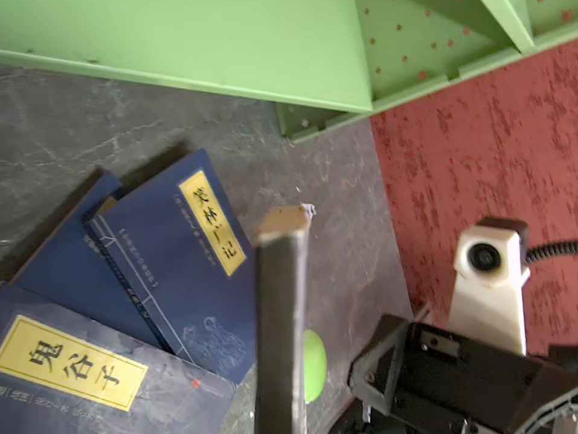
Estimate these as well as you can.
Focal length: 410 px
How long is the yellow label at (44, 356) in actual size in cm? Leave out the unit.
9
